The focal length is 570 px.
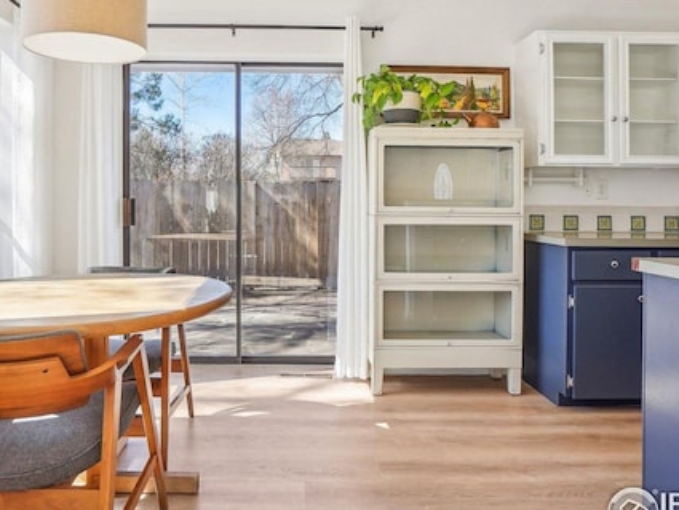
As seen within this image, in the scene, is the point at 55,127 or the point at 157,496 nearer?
the point at 157,496

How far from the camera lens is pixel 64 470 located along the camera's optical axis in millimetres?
1329

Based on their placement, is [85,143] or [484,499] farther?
[85,143]

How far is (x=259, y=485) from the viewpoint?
212cm

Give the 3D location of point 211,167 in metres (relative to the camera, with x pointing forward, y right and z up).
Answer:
(3.62, -0.84, 0.58)

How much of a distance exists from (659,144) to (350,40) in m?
1.94

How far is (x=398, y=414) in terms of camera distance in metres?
2.93

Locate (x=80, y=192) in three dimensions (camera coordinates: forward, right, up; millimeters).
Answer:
(3275, -1561, 375)

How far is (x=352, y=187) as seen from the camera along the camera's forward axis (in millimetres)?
3393

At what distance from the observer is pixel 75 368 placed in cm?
130

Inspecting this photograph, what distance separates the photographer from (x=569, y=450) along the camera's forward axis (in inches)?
100

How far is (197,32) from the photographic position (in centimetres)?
340

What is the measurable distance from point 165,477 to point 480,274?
6.65 feet

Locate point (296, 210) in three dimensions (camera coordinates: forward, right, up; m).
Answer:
(3.71, -0.29, 0.30)

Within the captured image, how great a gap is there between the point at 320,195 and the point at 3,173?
1.88 metres

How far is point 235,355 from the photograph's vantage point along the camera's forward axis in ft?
12.2

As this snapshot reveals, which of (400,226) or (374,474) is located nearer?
(374,474)

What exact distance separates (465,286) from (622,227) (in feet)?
3.89

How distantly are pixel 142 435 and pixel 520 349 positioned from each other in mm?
2089

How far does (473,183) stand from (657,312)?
1.86 metres

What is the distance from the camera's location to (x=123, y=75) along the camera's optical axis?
11.4 feet
